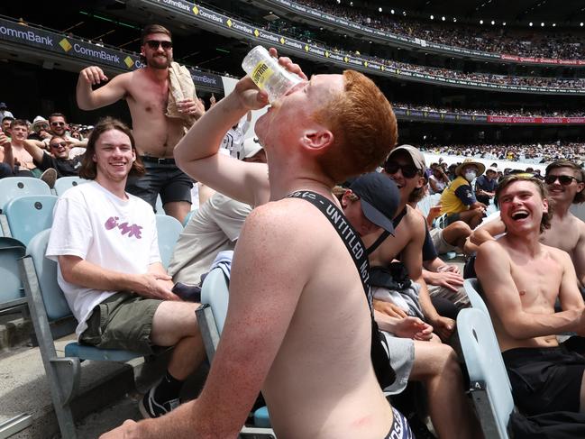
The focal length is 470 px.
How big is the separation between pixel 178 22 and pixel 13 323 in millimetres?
23591

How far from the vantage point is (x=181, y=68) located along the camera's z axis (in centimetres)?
378

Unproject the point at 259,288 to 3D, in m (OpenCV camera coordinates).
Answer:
(-0.06, 0.12, 0.82)

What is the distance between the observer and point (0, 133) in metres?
4.98

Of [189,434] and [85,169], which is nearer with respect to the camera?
[189,434]

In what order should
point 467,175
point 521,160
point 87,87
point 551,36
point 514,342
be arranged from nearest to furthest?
point 514,342 → point 87,87 → point 467,175 → point 521,160 → point 551,36

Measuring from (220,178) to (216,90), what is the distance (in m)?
23.2

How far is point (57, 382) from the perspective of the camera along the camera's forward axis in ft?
6.56

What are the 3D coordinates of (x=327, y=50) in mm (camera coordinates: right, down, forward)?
(2352, -11276, 31141)

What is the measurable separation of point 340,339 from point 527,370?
1417 mm

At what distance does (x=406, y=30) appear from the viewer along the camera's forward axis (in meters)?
41.3

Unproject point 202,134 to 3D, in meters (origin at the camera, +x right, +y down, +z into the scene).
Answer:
(-0.30, -0.28, 1.53)

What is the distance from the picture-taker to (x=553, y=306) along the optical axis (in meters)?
2.28

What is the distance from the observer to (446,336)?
8.13 ft

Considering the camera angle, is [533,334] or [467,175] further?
[467,175]

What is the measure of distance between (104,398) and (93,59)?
18.7 meters

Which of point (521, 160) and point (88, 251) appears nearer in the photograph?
point (88, 251)

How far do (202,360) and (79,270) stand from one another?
672 mm

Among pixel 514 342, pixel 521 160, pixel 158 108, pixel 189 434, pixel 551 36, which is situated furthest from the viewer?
pixel 551 36

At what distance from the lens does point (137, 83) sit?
11.7 ft

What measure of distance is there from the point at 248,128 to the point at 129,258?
5.50 feet

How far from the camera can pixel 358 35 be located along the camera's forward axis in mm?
35312

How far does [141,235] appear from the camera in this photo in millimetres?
2451
